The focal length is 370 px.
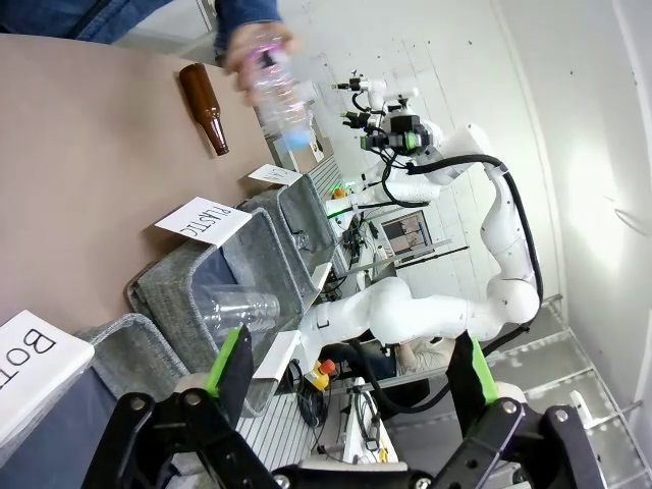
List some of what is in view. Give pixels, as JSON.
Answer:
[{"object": "raised bottle", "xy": [280, 97]}]

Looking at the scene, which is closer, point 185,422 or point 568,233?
point 185,422

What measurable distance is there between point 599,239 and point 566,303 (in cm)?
104.8

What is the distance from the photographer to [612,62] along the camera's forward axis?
56.56 inches

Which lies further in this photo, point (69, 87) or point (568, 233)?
point (568, 233)

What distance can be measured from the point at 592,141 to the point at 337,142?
1.946m

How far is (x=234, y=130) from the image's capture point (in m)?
0.830

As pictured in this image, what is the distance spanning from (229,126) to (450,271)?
120.30 inches

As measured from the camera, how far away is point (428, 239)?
322.8cm

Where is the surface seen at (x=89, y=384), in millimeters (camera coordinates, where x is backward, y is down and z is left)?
(-309, 139, 244)

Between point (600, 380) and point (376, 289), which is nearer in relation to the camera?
point (376, 289)

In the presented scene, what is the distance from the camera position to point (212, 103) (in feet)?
2.153

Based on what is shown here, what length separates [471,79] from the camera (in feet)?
8.390

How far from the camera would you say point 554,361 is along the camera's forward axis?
2.865 metres

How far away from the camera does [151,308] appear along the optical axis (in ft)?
1.330

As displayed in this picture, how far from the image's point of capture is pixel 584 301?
268.2 centimetres

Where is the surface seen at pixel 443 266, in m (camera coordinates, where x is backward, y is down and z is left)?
(-3.448, 0.159, -1.138)

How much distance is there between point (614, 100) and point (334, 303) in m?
2.051
